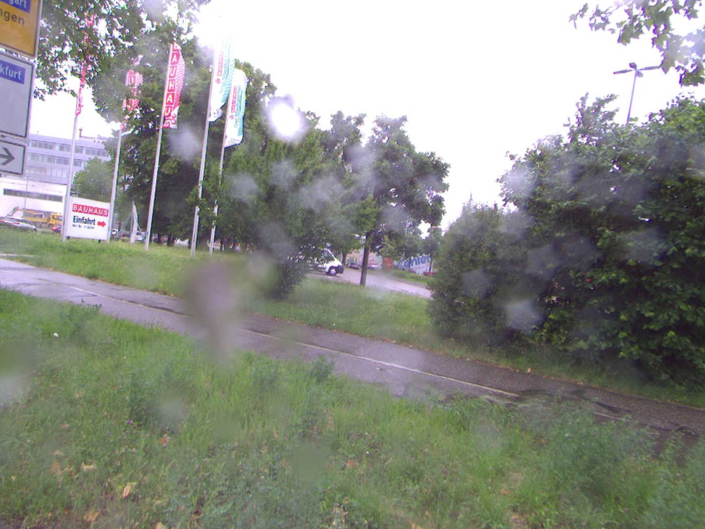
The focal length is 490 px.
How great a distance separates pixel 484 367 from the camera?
8519 mm

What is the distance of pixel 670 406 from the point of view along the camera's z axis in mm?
7489

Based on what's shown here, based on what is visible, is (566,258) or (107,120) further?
(566,258)

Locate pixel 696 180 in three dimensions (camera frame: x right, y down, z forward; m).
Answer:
(5.39, -1.27, 8.22)

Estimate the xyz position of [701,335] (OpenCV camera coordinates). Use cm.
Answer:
(534, 106, 799)

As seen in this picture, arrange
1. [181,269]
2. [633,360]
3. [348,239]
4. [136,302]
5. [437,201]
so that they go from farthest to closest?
[437,201]
[181,269]
[348,239]
[136,302]
[633,360]

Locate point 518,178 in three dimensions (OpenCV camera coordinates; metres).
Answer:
(3.34, -1.67, 10.28)

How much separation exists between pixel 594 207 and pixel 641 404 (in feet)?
9.87

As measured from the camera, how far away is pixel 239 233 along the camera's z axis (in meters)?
12.6

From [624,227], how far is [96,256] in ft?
53.1

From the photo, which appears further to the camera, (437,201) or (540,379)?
(437,201)

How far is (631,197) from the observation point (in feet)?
29.1

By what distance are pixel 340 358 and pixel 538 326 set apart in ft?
13.3

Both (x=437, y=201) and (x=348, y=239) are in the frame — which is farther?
(x=437, y=201)

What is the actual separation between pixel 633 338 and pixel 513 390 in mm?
2507

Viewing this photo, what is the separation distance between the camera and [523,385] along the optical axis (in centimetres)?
753

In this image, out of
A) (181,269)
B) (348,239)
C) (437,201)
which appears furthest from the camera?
(437,201)

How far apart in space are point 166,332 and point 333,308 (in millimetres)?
5593

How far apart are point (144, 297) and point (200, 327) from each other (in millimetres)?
3592

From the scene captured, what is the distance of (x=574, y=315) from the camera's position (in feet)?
29.7

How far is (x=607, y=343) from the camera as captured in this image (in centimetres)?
846

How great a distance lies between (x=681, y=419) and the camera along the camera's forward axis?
6.82 metres

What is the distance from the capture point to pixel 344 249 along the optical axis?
12963 millimetres
